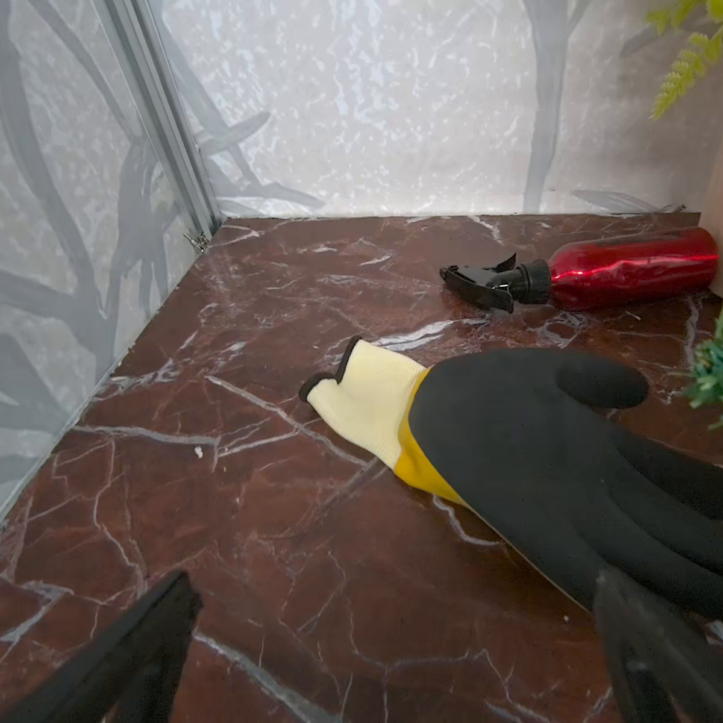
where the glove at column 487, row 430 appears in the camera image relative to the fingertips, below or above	above
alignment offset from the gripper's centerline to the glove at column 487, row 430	right by 0.051 m, down by 0.038 m
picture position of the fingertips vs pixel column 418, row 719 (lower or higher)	higher
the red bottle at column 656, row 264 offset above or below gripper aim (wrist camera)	up by 0.013 m
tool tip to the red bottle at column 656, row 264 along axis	0.229 m
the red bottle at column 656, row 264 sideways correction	right by 0.193 m
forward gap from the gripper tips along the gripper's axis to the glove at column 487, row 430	0.111 m
